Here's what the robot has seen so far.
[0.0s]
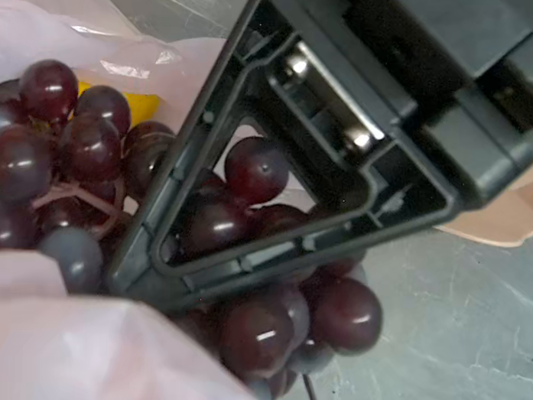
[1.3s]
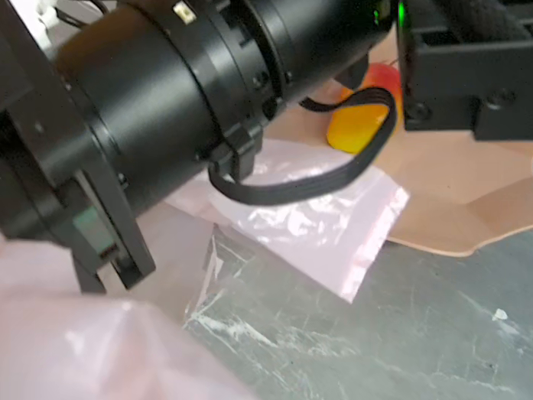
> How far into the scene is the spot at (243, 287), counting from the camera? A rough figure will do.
About 35 cm.
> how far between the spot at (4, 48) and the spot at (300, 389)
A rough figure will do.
About 28 cm.
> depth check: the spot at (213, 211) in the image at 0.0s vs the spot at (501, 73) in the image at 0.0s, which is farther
The spot at (213, 211) in the image at 0.0s.
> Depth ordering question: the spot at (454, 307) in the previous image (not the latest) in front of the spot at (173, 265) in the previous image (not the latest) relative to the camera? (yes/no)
No.
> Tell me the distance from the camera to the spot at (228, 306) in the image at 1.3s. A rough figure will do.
About 34 cm.
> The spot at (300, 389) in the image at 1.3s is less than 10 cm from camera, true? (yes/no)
No.
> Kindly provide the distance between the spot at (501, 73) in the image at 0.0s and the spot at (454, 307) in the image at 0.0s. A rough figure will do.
About 29 cm.
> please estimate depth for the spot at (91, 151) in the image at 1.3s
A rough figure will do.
About 10 cm.
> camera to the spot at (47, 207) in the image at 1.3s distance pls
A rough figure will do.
About 11 cm.
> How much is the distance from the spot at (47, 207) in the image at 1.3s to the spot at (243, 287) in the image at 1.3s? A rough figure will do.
About 25 cm.
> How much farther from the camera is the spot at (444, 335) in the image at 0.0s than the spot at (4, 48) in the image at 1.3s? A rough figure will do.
26 cm.
